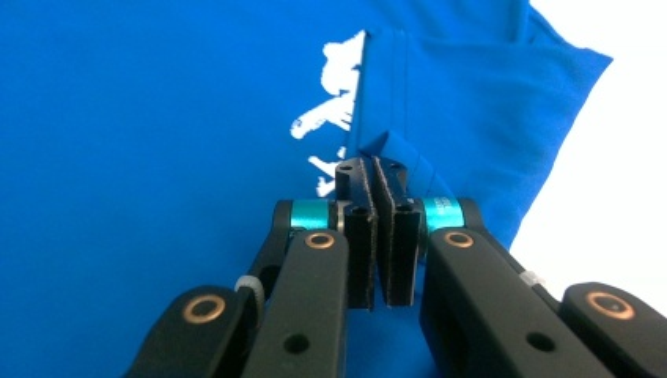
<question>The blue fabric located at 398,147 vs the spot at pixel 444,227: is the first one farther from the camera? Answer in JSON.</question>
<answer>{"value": true}</answer>
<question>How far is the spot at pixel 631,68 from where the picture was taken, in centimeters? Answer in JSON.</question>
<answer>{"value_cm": 18.5}</answer>
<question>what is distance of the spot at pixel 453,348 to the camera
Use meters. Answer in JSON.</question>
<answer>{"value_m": 0.064}</answer>
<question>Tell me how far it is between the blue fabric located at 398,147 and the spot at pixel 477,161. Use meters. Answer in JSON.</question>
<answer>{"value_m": 0.039}</answer>
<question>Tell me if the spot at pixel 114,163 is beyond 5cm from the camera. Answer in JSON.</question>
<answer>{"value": true}</answer>
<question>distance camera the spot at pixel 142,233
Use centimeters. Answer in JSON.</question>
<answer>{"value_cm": 11.4}</answer>
